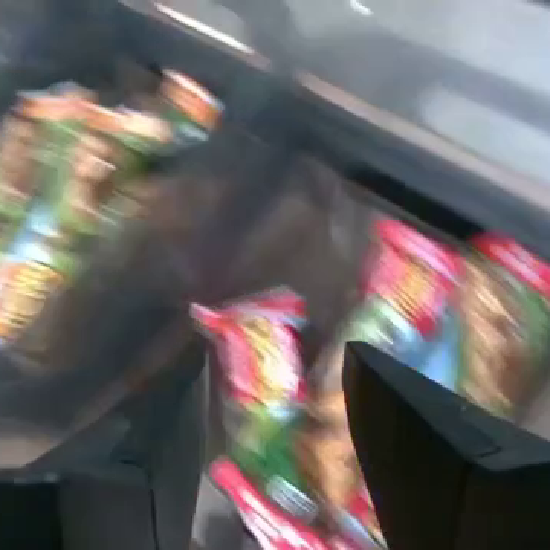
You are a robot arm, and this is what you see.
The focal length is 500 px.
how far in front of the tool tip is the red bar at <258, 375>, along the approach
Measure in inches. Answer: 2.5 in
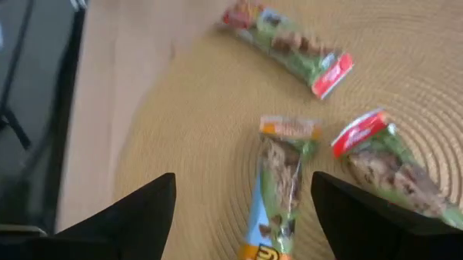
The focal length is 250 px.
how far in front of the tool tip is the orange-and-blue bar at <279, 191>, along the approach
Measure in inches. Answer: 1.8 in
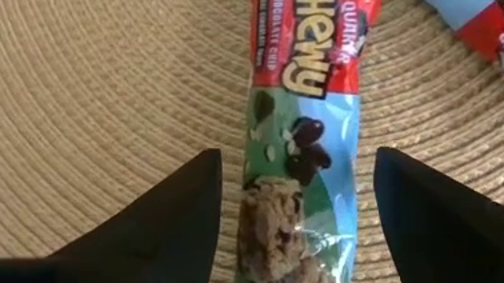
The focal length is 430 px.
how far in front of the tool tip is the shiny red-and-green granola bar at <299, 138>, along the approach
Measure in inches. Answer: 0.2 in
